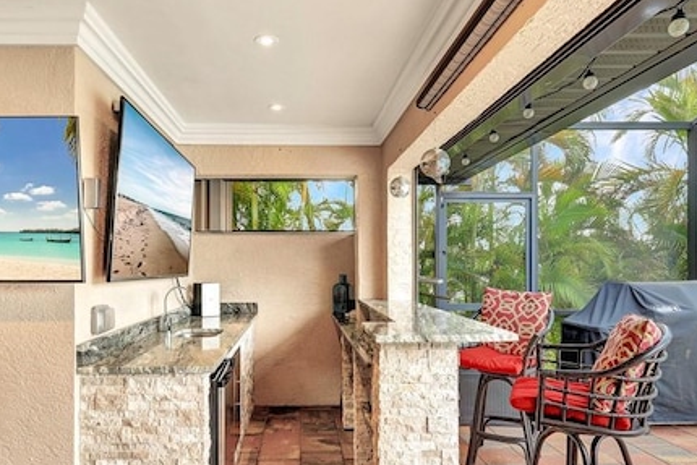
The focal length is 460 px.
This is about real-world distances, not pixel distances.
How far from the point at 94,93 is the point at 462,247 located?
11.6 feet

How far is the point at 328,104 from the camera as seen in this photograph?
11.1 feet

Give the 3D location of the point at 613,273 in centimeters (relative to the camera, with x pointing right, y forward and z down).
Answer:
(287, 531, 47)

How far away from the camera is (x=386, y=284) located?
3818 millimetres

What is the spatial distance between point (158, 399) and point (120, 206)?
0.98 metres

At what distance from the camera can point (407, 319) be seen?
261 cm

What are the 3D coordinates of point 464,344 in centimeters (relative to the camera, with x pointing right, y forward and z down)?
(51, 207, 51)

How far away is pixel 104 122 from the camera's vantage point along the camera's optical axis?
2.34 m

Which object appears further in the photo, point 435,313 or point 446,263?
point 446,263

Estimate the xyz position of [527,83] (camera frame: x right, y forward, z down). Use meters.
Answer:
(0.95, 2.68, -0.79)

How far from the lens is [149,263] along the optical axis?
2.66 meters

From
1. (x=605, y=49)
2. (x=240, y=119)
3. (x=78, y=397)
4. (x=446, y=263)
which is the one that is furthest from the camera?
(x=446, y=263)

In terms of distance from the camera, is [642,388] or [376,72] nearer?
[642,388]

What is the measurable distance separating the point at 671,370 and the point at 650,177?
8.04 ft

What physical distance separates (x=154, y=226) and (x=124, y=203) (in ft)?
1.45

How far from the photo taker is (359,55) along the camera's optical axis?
103 inches

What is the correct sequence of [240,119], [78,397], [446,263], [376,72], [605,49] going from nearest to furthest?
[78,397] < [605,49] < [376,72] < [240,119] < [446,263]

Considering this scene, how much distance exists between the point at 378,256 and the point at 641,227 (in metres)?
3.23

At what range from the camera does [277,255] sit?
14.1ft

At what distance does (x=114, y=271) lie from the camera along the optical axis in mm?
2234

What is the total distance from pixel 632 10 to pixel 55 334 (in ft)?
9.13

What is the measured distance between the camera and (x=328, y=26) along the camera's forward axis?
2.30 metres

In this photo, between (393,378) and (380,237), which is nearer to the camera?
(393,378)
